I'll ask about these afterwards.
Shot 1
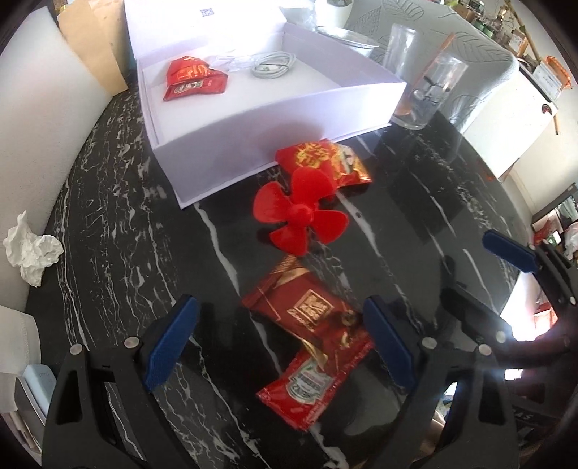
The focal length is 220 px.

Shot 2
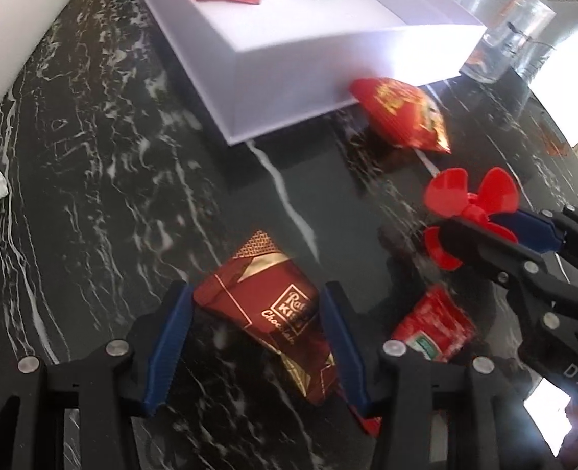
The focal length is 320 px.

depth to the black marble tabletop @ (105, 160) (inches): 6
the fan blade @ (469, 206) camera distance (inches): 5
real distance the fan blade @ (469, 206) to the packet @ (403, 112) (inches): 2
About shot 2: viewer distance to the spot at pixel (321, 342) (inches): 5
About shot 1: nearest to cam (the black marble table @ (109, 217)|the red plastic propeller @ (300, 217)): red plastic propeller
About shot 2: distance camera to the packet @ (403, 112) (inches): 6
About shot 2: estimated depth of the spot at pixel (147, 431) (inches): 4
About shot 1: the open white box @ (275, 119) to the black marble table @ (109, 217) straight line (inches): 6
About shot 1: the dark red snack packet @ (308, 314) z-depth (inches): 5
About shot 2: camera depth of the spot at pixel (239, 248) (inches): 5
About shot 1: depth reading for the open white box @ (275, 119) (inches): 5
